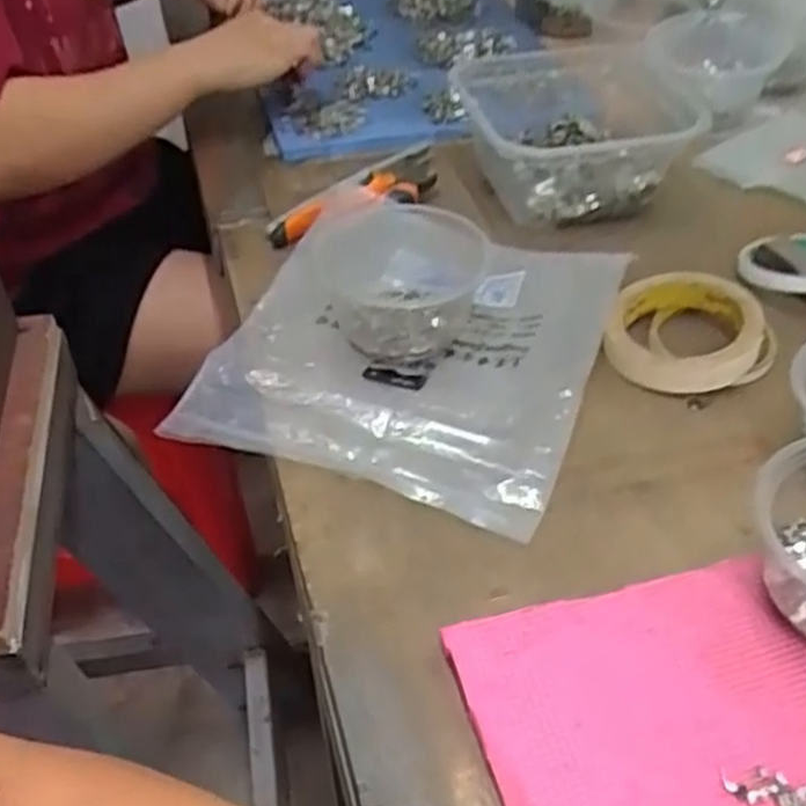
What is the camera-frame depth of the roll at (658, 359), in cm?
59.2
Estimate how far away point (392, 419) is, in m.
0.57
